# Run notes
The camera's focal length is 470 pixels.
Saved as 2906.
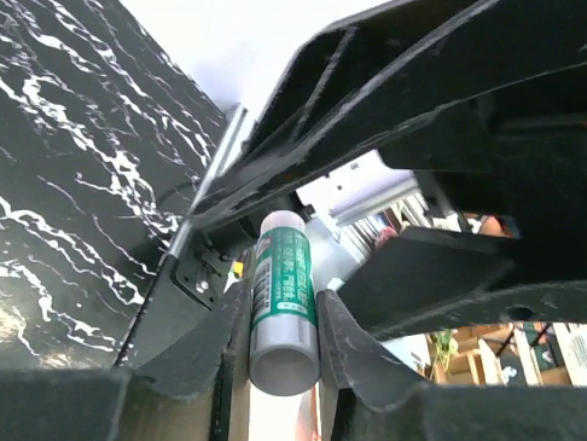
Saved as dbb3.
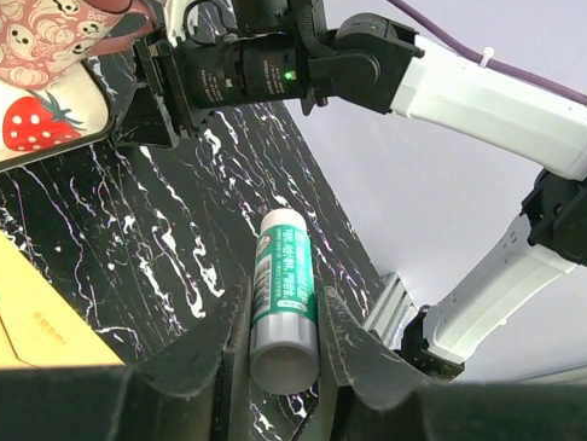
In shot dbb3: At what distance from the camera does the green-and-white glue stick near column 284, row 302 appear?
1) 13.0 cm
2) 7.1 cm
1
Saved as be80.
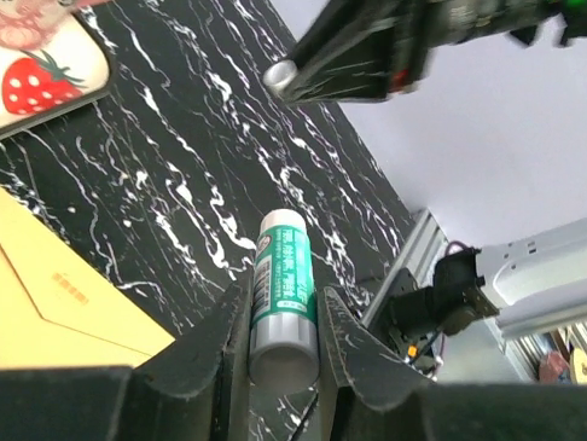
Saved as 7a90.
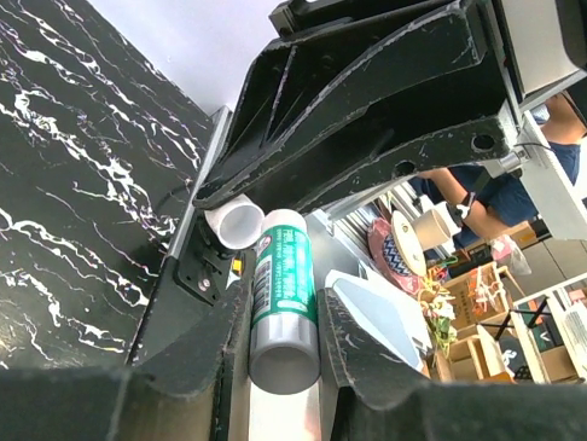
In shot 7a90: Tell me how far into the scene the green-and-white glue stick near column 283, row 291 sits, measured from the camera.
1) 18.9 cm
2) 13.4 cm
2
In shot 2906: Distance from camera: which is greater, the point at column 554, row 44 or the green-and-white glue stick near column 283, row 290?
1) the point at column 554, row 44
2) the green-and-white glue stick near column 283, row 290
2
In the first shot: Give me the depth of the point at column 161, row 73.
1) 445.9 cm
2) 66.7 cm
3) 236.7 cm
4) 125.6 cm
2
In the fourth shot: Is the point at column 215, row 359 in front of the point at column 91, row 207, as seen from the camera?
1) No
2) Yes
2
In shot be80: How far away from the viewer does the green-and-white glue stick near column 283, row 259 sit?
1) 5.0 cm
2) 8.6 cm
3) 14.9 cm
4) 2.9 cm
3
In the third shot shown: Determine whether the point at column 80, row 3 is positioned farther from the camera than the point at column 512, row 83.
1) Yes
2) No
2
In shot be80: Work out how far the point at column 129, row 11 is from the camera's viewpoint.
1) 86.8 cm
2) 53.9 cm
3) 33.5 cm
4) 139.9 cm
2
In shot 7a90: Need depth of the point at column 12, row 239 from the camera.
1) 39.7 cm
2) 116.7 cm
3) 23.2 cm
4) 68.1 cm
1
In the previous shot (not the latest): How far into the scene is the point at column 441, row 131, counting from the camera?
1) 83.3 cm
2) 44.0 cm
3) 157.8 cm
1
